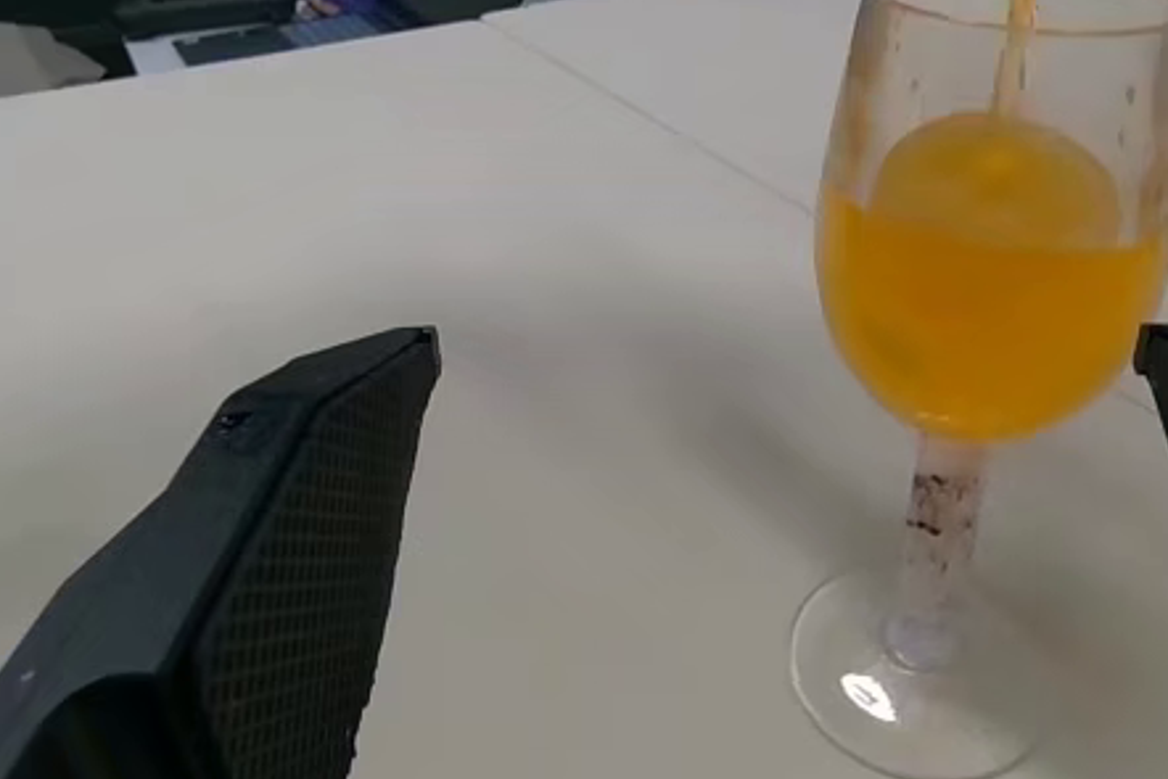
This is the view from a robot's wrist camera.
Q1. How far away from the viewer does the drink at (989, 286) sit? Roughly is fine. Answer in a sentence.
A1. The drink at (989, 286) lies at roughly 18 centimeters from the camera.

Q2. width of the drink at (989, 286)? Roughly is fine. Answer in a sentence.
A2. Side to side, the width of the drink at (989, 286) is about 6 centimeters.

